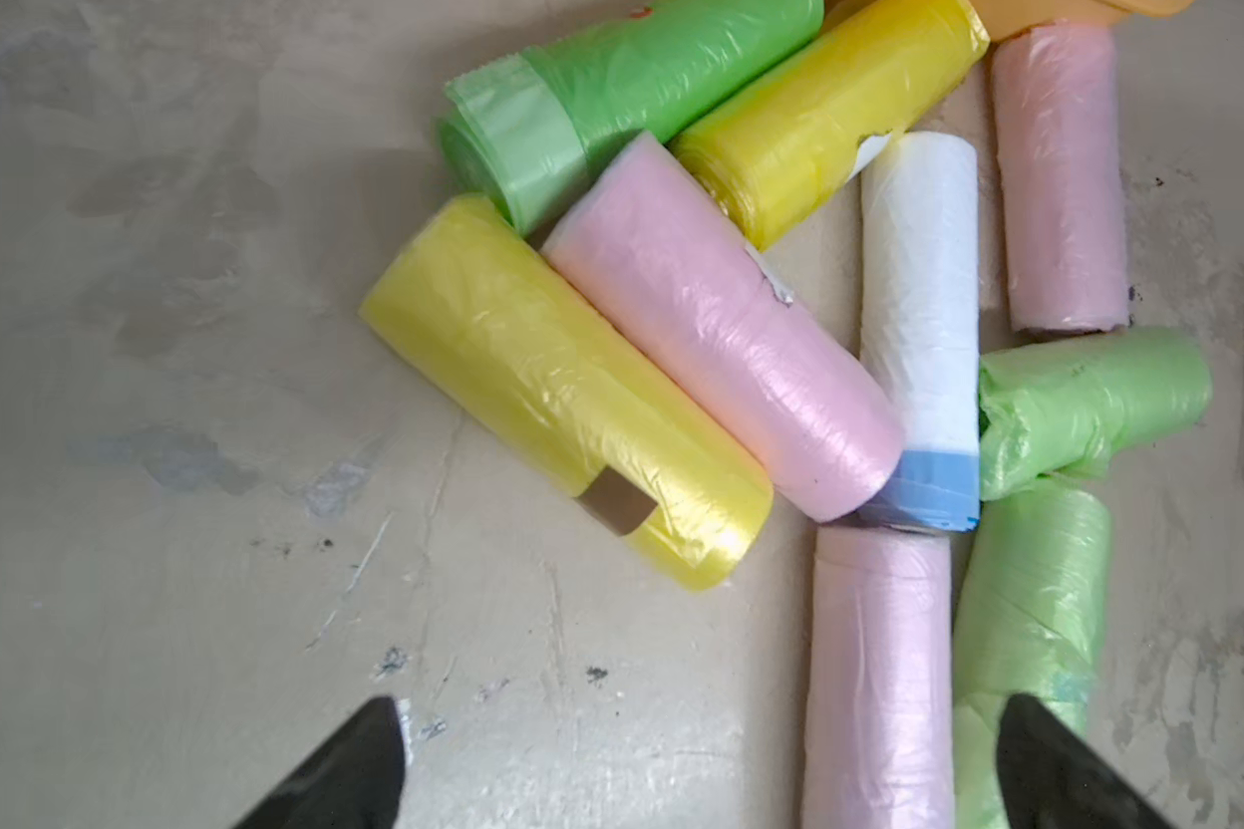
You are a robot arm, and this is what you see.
breadth of the yellow roll @ (466, 305) ... 0.042 m
the pink roll @ (646, 247) measured length ... 0.129 m
length of the yellow roll @ (466, 305) ... 0.126 m
foreground pick, the pink roll @ (646, 247) vs the green roll @ (1085, 397) ... the pink roll
the pink roll @ (646, 247) width estimate ... 0.043 m
measured depth of the yellow roll @ (466, 305) ... 0.179 m
